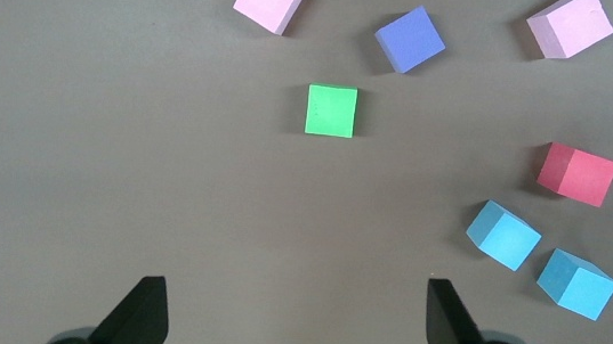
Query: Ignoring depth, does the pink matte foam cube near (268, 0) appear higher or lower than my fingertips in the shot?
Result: Higher.
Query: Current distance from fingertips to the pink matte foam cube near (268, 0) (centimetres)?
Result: 43.9cm.
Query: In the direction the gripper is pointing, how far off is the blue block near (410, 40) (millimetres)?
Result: 389mm.
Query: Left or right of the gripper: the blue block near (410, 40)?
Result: Right.
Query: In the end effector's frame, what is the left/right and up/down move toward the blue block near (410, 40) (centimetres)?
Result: 11.4cm to the right, then 14.7cm up.
